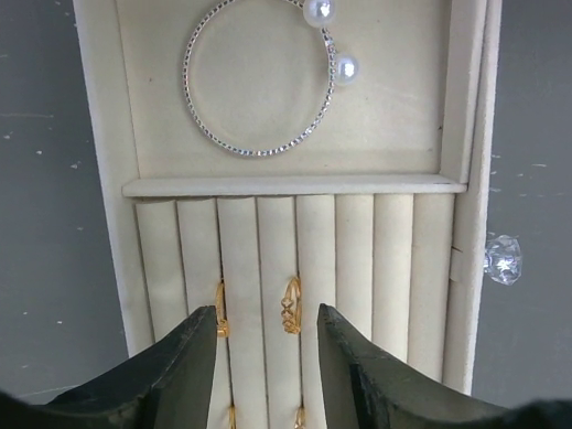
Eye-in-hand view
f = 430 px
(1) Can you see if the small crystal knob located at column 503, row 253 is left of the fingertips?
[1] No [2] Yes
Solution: [1]
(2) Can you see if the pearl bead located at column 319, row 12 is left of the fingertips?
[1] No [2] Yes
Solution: [1]
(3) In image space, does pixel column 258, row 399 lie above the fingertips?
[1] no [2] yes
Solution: [1]
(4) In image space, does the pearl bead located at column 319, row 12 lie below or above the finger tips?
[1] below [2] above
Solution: [2]
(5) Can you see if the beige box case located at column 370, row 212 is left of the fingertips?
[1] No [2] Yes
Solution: [1]
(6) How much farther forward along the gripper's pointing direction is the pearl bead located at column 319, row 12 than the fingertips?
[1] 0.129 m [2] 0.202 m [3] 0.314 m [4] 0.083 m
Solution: [4]
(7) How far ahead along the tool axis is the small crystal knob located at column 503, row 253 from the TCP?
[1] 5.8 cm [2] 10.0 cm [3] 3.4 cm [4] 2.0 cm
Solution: [3]
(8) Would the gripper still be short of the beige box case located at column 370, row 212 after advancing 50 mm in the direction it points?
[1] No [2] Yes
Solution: [1]
